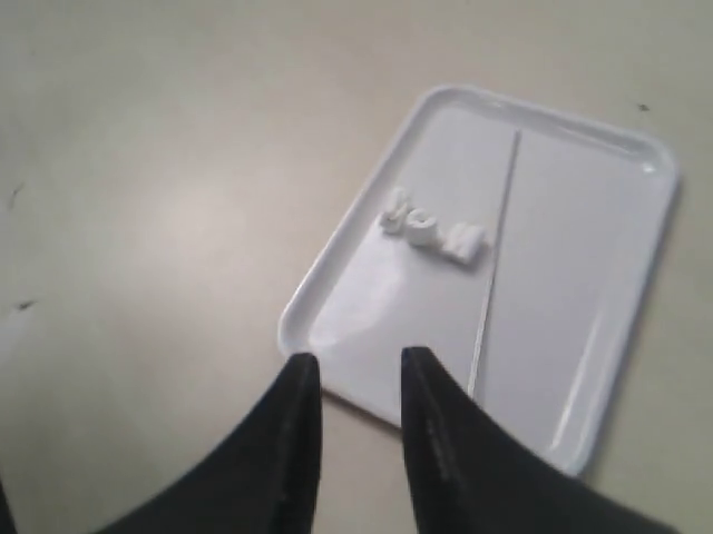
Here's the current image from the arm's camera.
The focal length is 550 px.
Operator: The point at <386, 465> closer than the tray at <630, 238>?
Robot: yes
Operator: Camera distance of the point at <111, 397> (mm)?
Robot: 351 mm
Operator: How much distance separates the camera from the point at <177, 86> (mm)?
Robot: 499 mm
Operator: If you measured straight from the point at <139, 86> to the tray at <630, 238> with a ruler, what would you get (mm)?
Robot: 426 mm
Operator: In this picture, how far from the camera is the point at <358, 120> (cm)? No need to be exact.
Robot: 45 cm
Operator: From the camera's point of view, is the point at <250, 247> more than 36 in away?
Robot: no
